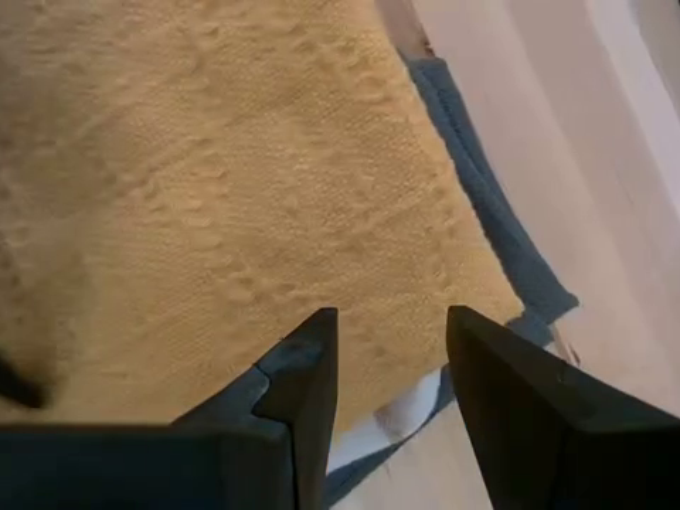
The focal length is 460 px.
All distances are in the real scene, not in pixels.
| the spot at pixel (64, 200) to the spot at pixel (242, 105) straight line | 6 cm |
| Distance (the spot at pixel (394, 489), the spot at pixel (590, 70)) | 23 cm |
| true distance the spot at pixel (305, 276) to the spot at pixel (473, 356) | 7 cm |
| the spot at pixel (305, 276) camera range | 14 cm |
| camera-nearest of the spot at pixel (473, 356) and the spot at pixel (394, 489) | The spot at pixel (473, 356) |
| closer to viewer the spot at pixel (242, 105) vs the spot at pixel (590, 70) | The spot at pixel (242, 105) |
